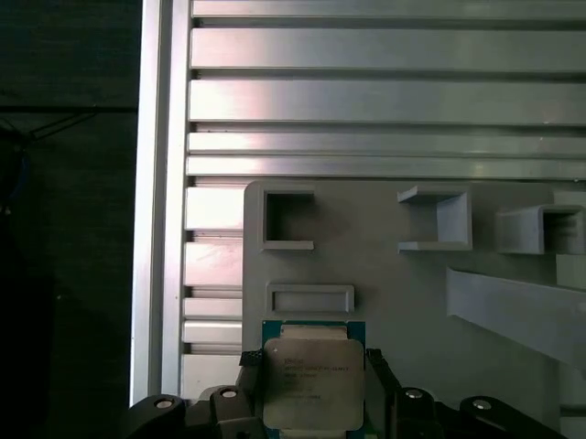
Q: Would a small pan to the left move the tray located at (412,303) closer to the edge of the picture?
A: Yes.
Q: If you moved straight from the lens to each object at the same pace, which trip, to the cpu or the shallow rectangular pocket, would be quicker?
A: The cpu.
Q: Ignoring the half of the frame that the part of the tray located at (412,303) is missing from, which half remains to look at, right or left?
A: Right.
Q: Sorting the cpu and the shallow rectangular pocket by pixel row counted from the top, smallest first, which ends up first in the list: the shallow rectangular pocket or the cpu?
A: The shallow rectangular pocket.
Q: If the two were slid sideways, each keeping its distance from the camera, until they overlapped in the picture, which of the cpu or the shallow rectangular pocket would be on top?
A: The cpu.
